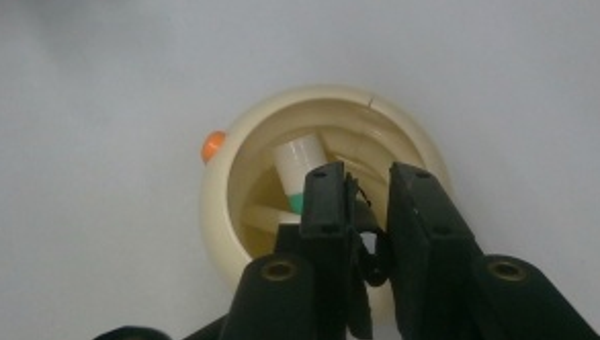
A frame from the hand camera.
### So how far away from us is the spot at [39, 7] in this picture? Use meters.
0.320

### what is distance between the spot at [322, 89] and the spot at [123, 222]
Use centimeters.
15.3

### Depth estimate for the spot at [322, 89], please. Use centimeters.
18.4

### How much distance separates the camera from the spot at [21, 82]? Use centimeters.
29.9

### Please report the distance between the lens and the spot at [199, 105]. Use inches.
11.5

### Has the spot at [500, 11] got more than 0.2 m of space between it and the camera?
yes

